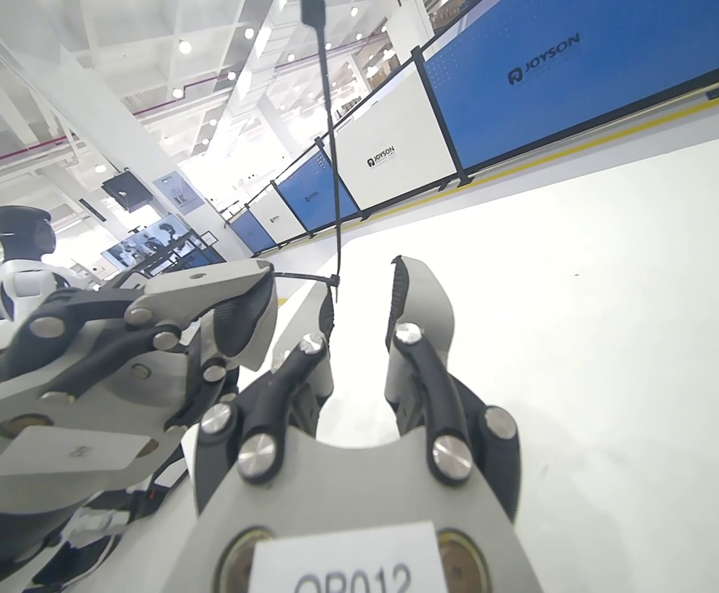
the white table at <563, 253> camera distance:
27.1 cm
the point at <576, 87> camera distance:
157.7 cm
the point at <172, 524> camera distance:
119.3 cm
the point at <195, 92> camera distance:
549.7 cm
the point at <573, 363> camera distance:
18.8 cm
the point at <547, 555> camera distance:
12.5 cm
